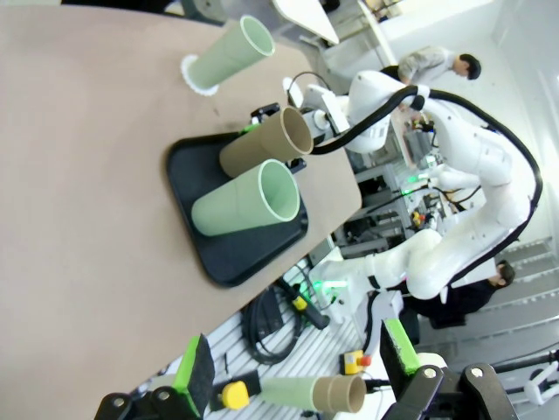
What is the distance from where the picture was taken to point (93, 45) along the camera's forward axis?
402 millimetres

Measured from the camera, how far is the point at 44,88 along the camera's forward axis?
33.1cm

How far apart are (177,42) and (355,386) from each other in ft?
2.663

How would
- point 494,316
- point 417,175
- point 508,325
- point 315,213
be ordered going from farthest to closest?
1. point 494,316
2. point 508,325
3. point 417,175
4. point 315,213

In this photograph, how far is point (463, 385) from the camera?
0.080 meters

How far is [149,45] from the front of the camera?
499mm

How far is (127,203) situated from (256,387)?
521mm

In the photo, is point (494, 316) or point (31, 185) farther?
point (494, 316)

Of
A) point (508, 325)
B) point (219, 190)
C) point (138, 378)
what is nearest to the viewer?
point (138, 378)

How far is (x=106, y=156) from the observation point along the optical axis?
1.312 ft

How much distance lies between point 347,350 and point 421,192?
161.0 centimetres

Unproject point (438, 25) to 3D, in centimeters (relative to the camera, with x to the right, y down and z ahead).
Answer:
(184.1, -219.6, 291.2)

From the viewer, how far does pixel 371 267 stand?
93.1 centimetres

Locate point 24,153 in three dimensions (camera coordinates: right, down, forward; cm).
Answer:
(-31.7, -7.7, 30.1)

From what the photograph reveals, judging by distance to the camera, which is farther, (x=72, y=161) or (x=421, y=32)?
(x=421, y=32)

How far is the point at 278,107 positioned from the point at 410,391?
57.2 cm

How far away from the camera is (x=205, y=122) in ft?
1.893

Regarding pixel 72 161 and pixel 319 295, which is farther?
pixel 319 295

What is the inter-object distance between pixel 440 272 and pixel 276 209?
532 mm

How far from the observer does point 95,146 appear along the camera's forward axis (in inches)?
15.28

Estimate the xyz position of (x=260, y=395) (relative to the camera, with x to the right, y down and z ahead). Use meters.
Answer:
(-0.046, 0.438, 0.693)

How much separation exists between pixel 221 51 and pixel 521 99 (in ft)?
13.891

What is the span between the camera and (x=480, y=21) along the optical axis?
277.0cm
